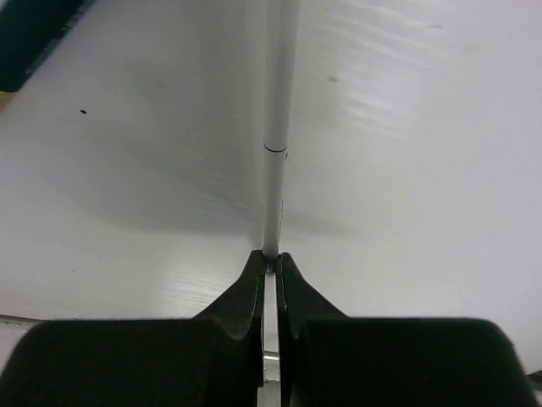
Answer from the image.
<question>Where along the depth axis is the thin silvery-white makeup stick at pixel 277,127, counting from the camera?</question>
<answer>11.2 cm.</answer>
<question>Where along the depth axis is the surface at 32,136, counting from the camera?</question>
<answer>11.8 cm.</answer>
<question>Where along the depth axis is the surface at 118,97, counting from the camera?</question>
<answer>10.6 cm.</answer>
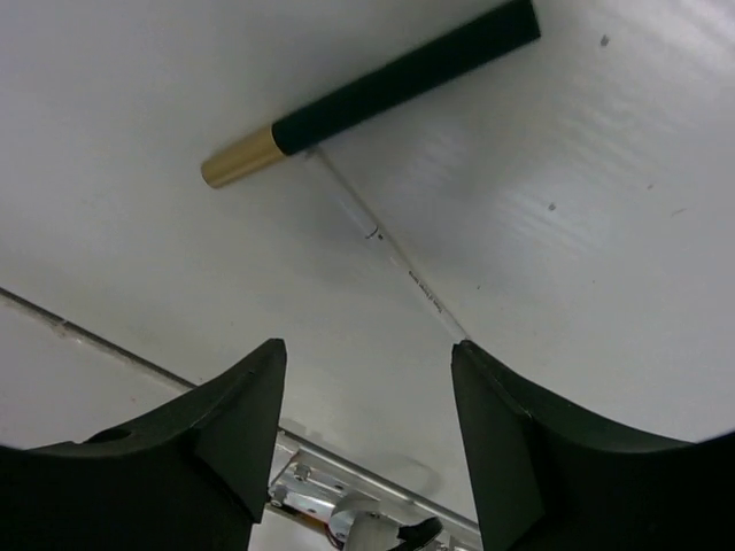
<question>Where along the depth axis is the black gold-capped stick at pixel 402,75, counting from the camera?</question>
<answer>14.5 cm.</answer>
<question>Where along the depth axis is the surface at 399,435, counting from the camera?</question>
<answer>28.7 cm.</answer>
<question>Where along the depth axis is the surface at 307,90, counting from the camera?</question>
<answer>16.1 cm.</answer>
